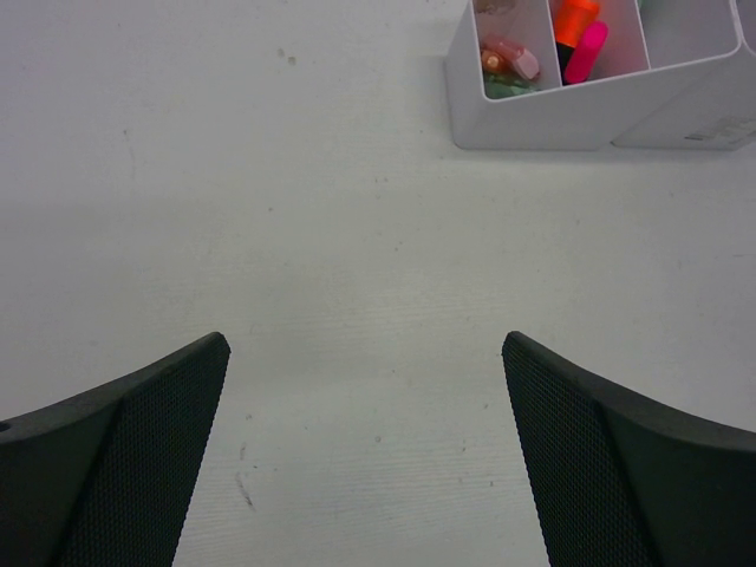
the white organiser box at (592, 109) ahead of fingertips along the tool axis ... 24.0 cm
lateral correction for the white organiser box at (592, 109) ... right
the orange-ended highlighter at (565, 32) left or right of hand ... right
end effector to the orange-ended highlighter at (565, 32) axial ... 29.5 cm
